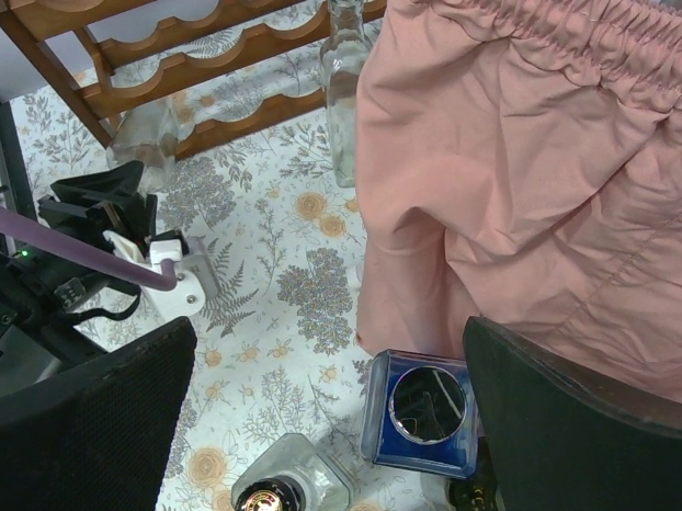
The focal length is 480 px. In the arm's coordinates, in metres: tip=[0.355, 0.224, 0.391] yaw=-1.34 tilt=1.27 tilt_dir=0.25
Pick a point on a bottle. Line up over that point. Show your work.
Bottle: pixel (292, 490)
Spot straight below the gripper: (358, 424)
Gap right in the picture ≈ -0.029 m
Gap up in the picture ≈ -0.053 m
Picture right, in the arm's axes = (cos(yaw), sin(yaw)) = (cos(-1.34), sin(-1.34)) = (0.229, -0.973)
Picture up, in the arm's axes = (-sin(yaw), cos(yaw)) = (0.973, 0.229)
Move = gap right × picture right + gap up × picture up = -0.029 × (0.229, -0.973) + (-0.053) × (0.973, 0.229) = (-0.058, 0.016) m
Goal = tip + move = (0.355, 0.224) + (-0.058, 0.016) = (0.297, 0.240) m
Length of the move = √((-0.058)² + 0.016²) = 0.060 m
Lined up to begin with (within 0.02 m)? 0.060 ≥ 0.02, so no
